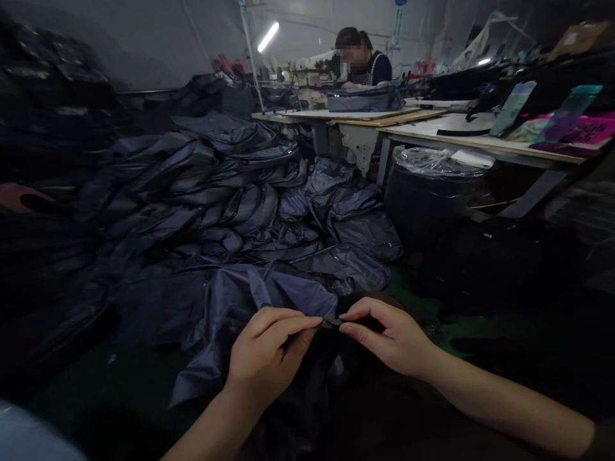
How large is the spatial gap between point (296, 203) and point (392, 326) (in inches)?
44.04

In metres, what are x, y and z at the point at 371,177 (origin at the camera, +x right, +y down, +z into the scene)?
(0.428, -0.470, 1.304)

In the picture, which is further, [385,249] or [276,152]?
[276,152]

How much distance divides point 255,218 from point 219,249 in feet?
1.000

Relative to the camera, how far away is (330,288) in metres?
0.658

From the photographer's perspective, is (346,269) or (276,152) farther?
(276,152)

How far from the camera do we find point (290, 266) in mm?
508

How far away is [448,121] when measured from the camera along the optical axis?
3.221 ft

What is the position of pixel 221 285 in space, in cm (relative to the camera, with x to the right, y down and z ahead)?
(-14.6, 12.7, 37.5)

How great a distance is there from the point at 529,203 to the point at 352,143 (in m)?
0.982

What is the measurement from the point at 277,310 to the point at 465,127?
4.249 feet

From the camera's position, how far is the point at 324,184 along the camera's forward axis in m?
1.183

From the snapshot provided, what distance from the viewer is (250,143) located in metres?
1.258

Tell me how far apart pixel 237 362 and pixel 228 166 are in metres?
1.178

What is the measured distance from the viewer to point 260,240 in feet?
3.752

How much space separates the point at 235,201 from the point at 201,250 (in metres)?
0.398

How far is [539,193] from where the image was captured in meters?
0.632

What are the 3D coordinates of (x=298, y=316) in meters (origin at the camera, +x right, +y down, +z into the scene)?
(-0.008, 0.124, 0.220)

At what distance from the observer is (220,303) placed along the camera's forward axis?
0.331 metres

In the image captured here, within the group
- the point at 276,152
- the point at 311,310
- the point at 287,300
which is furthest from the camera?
the point at 276,152

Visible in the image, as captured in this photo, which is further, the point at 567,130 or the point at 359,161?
the point at 359,161

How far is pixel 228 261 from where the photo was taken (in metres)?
1.002

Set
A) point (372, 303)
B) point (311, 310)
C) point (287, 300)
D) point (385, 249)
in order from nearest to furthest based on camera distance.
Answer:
point (372, 303) → point (311, 310) → point (287, 300) → point (385, 249)
